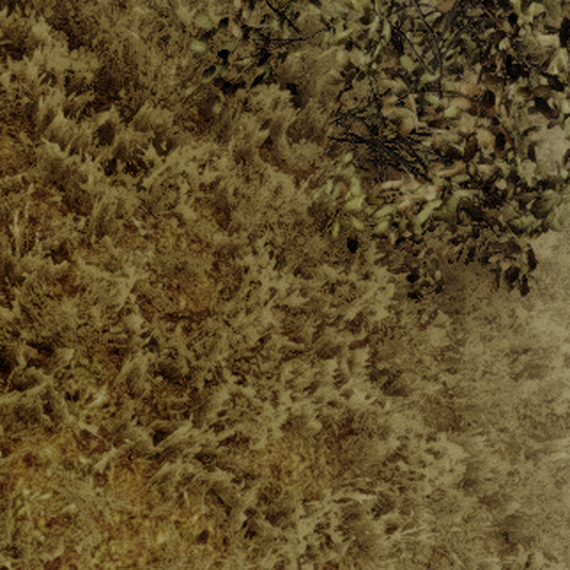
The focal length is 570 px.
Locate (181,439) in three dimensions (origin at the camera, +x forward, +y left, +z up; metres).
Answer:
(3.24, 0.57, -0.86)

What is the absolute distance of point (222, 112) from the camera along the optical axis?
453cm

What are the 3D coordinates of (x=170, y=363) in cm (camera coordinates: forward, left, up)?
(349, 68, -47)

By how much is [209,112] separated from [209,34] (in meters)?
1.19

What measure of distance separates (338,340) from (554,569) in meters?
2.28

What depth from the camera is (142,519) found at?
10.6ft

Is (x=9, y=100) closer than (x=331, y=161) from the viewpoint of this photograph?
Yes

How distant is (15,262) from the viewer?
3254 millimetres

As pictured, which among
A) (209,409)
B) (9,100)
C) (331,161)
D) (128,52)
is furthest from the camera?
(331,161)

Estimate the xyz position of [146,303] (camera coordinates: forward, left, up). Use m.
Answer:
(3.80, 0.91, -0.12)

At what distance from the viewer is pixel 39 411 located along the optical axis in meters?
3.10

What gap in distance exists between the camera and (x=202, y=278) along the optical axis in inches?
162

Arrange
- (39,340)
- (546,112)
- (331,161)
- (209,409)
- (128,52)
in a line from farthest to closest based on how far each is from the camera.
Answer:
1. (331,161)
2. (128,52)
3. (209,409)
4. (39,340)
5. (546,112)

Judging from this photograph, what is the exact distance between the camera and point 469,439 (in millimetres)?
4370

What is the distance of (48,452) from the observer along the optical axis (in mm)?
3152

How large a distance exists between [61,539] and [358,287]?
2.51 metres

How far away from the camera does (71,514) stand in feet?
10.1

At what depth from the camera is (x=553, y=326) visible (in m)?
4.98

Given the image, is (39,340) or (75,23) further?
(75,23)

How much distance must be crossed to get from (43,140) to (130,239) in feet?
2.68

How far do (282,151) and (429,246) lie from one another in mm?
1547

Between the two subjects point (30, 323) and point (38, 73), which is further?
point (38, 73)

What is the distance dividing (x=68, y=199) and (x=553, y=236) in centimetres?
472
